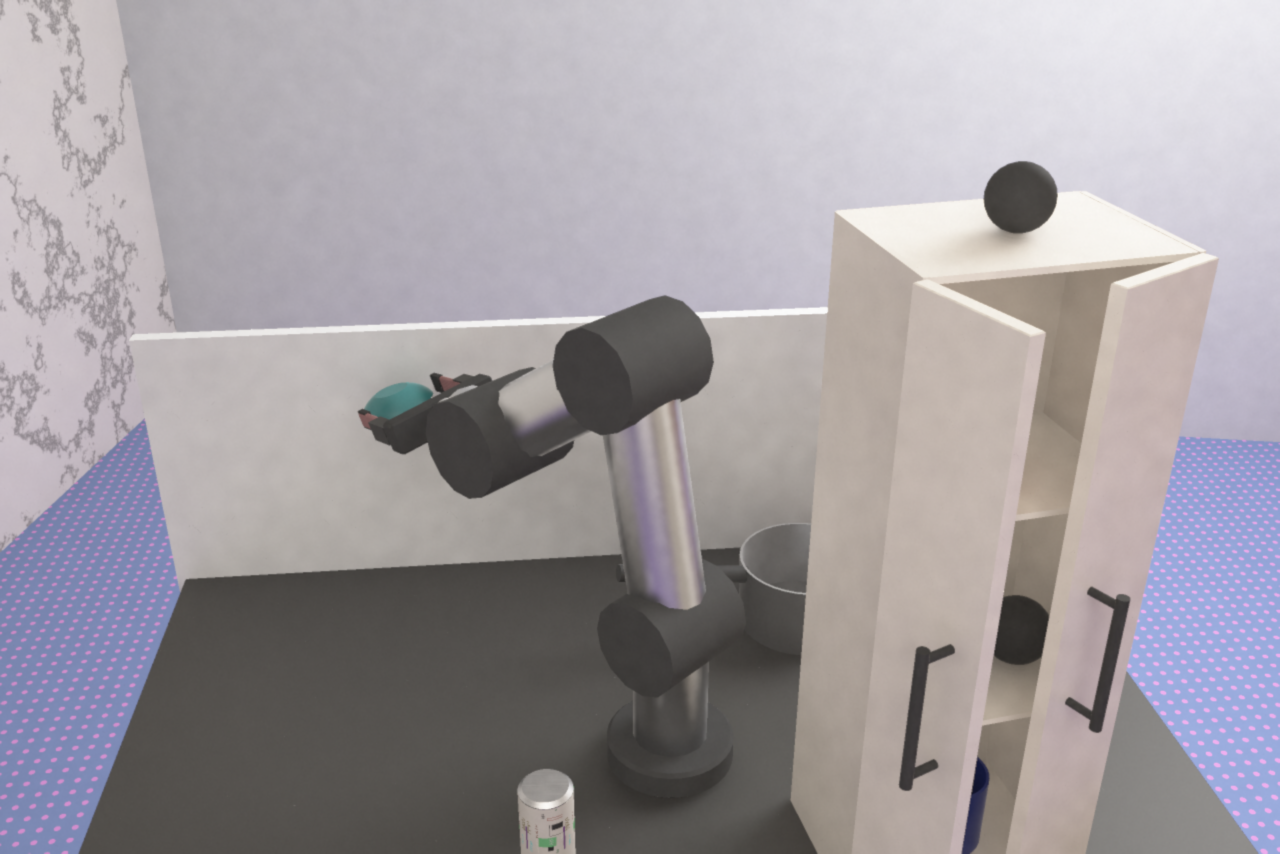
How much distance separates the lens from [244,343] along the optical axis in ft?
5.179

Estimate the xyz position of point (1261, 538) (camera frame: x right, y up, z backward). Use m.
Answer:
(1.676, -0.301, -3.340)

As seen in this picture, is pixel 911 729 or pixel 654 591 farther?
pixel 654 591

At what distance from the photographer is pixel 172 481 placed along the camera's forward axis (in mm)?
1656

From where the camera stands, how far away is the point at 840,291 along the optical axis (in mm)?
1055

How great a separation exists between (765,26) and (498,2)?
0.763m

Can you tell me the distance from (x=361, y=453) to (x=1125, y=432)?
1031 mm

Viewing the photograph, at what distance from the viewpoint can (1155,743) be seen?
56.26 inches

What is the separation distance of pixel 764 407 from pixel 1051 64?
2.202 m

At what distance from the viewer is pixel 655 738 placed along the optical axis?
4.432 feet

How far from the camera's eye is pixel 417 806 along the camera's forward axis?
133.9cm

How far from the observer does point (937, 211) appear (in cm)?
104.9

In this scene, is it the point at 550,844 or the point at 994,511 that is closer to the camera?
the point at 994,511

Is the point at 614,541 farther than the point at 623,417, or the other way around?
the point at 614,541

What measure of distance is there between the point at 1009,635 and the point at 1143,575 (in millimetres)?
144

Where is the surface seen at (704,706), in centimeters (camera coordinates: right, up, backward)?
(7.1, -30.6, -135.5)

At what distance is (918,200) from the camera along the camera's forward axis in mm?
3638
